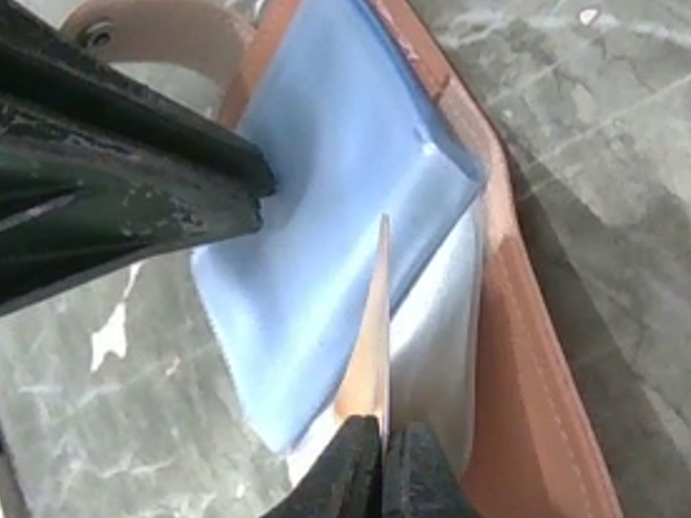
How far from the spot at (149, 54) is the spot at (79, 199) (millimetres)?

roughly 51 millimetres

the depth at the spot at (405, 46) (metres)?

roughly 0.208 metres

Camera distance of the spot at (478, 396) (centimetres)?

roughly 18.5 centimetres

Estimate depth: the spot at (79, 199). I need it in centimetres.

roughly 22.5 centimetres

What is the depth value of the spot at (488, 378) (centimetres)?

roughly 18.4 centimetres

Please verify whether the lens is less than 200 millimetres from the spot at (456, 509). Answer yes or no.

yes

